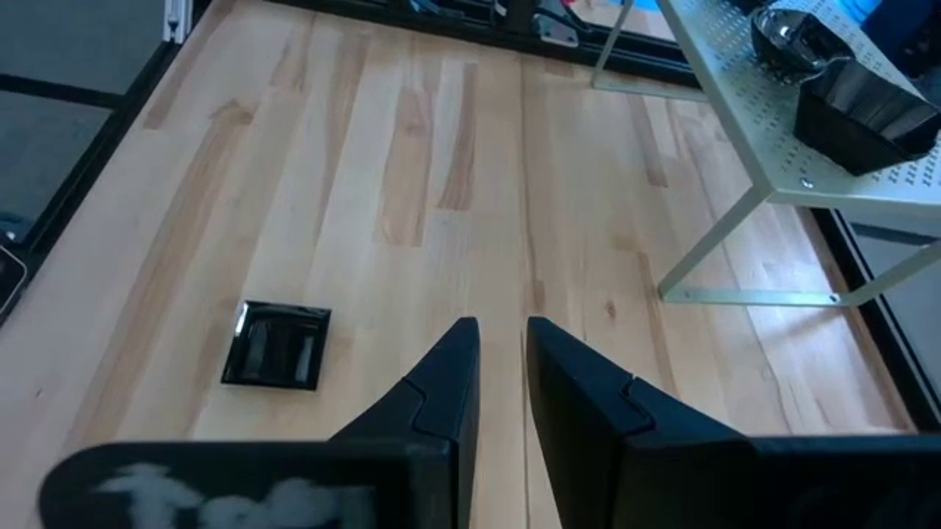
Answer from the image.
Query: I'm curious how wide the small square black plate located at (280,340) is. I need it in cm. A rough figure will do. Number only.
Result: 6
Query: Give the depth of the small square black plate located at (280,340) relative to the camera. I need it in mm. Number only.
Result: 338
